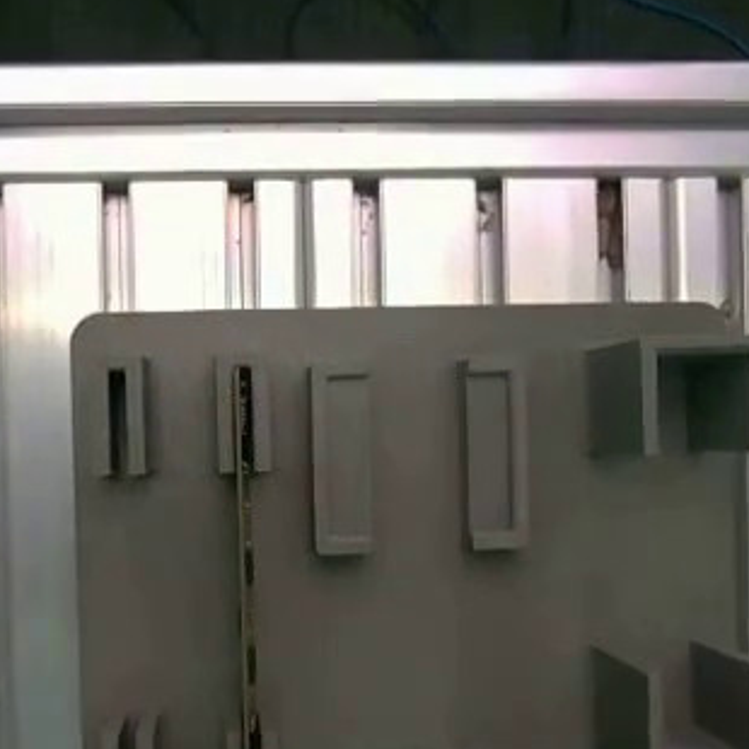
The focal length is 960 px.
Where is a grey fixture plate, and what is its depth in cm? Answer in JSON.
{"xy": [431, 619], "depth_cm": 29.7}
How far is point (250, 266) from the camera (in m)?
0.31
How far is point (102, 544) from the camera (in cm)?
29.4
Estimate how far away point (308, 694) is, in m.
0.30
